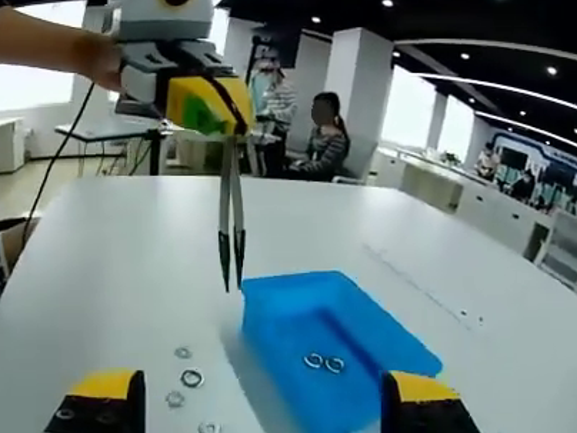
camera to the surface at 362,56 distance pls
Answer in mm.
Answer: 3961 millimeters
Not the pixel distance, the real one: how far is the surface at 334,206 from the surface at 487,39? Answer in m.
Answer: 3.858 meters
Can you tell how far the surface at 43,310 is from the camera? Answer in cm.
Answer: 22.6 centimeters
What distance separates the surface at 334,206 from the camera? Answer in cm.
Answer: 77.6 centimeters
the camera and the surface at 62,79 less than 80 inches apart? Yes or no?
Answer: no
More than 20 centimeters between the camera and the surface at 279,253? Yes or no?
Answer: yes
